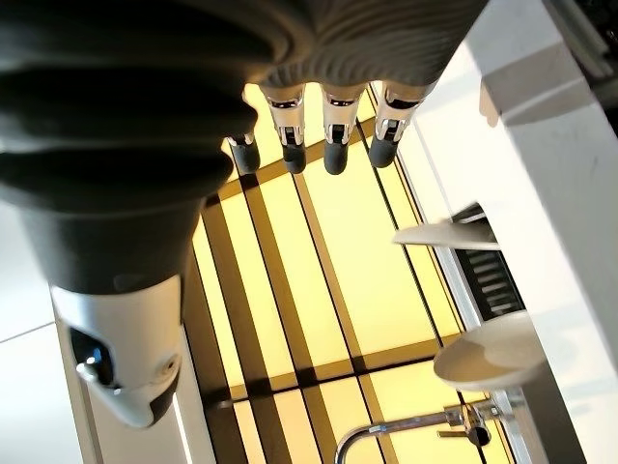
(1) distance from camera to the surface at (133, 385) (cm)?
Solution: 7.7 centimetres.
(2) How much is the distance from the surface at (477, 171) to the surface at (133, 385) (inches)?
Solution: 9.4 inches.
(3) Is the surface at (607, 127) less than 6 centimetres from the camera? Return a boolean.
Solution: False
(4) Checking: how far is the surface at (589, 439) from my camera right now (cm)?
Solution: 17.7 centimetres.
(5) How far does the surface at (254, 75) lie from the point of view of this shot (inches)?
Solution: 2.5 inches.
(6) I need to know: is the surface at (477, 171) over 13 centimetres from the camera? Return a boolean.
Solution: True
